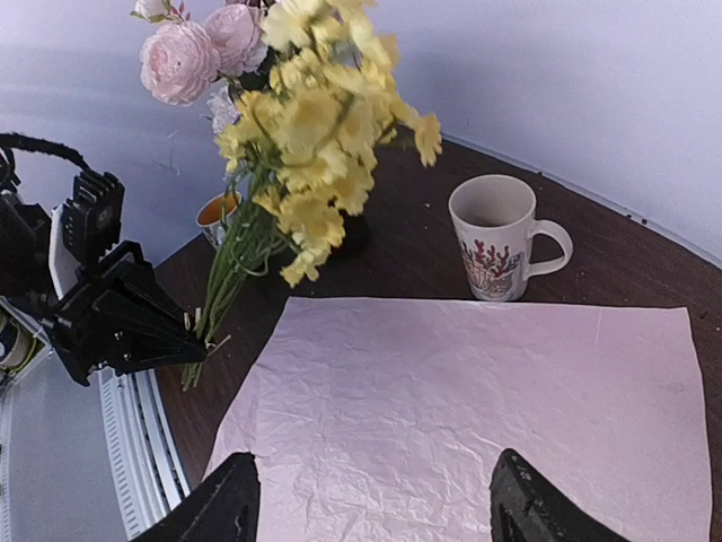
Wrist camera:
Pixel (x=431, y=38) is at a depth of 25.0in.
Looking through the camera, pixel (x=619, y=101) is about 16.1in away.
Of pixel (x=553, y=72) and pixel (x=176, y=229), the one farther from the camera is pixel (x=176, y=229).
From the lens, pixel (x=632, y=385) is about 12.9in away.
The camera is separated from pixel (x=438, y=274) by 20.3in.
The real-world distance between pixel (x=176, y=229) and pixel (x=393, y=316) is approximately 23.2in.
